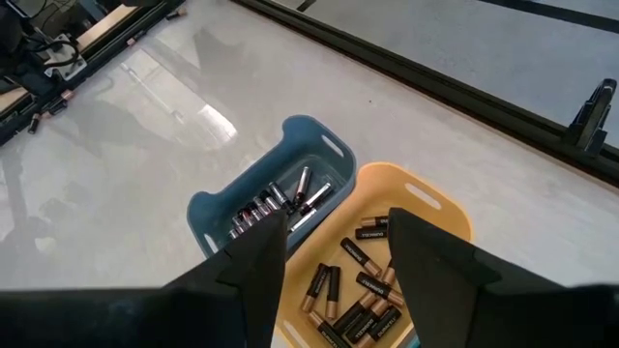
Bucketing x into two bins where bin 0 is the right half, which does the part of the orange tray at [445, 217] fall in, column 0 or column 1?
column 0

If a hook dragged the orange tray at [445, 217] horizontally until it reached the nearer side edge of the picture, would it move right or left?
right

